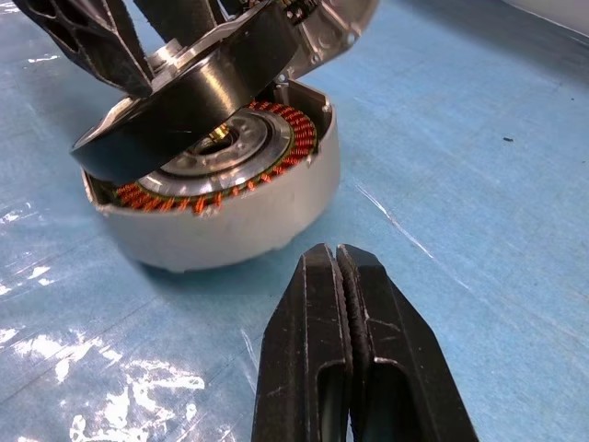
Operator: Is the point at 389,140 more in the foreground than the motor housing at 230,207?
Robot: nope
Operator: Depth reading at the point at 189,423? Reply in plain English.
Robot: It's 116 mm away.
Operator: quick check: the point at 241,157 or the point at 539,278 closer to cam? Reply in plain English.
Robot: The point at 241,157 is in front.
